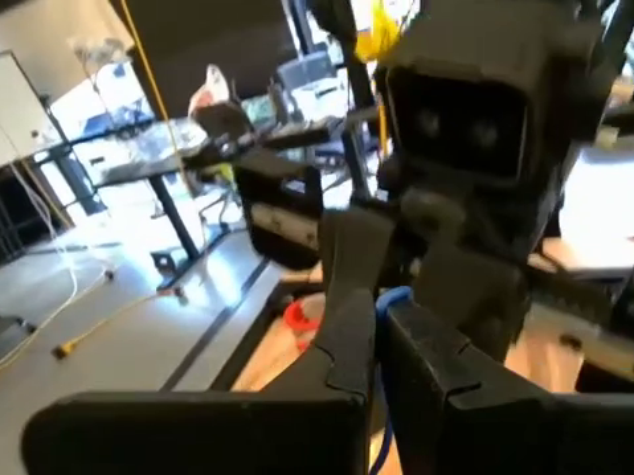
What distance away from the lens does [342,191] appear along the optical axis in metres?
3.294

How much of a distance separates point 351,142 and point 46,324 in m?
2.446

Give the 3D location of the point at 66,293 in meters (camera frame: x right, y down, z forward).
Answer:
(-1.963, 0.437, 3.393)

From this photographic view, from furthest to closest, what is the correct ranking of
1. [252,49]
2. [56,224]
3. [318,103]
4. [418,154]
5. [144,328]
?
1. [56,224]
2. [252,49]
3. [144,328]
4. [318,103]
5. [418,154]

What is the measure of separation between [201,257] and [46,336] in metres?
1.122

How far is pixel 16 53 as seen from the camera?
3.879 meters

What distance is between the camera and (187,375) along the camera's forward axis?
2.056 metres

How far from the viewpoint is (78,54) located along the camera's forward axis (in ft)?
12.365

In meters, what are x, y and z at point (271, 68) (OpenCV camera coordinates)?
(-0.348, -1.319, 3.351)

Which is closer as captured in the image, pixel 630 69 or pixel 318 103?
pixel 630 69

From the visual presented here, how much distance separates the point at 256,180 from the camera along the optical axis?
206 millimetres

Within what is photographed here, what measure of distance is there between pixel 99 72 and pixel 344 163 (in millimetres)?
2418

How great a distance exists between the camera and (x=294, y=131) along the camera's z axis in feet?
6.518

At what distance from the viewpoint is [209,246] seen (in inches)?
132.10

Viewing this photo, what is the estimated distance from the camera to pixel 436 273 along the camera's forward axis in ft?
0.499

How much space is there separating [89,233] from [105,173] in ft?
7.145

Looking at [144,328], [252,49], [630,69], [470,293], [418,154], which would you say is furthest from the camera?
[252,49]

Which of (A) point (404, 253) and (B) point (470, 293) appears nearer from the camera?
(B) point (470, 293)

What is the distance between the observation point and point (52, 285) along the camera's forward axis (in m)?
3.619

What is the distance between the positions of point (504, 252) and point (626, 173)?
2700 mm

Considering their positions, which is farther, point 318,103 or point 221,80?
point 221,80

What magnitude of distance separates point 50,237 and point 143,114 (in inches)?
69.51

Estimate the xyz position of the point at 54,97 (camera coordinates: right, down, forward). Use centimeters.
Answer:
(-243.1, -130.3, 402.6)
